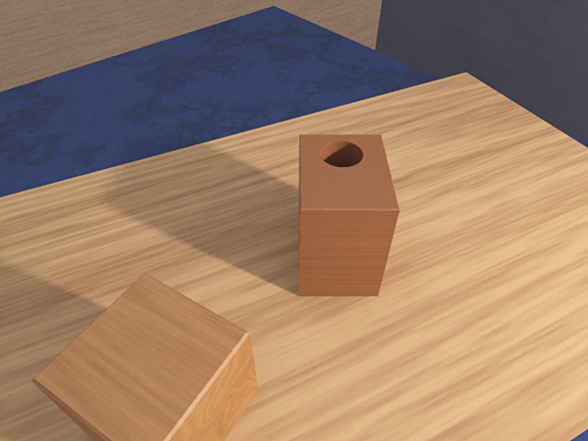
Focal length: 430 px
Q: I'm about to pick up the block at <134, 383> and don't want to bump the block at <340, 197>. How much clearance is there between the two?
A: approx. 60 millimetres
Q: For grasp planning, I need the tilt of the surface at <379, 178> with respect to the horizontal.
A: approx. 0 degrees
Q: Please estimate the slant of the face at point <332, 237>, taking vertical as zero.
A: approx. 0 degrees
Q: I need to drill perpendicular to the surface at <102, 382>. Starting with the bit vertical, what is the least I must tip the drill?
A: approx. 0 degrees
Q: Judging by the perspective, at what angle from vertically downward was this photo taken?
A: approx. 44 degrees
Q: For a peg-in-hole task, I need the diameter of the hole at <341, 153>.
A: approx. 24 millimetres
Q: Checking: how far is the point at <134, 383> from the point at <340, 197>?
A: approx. 121 millimetres
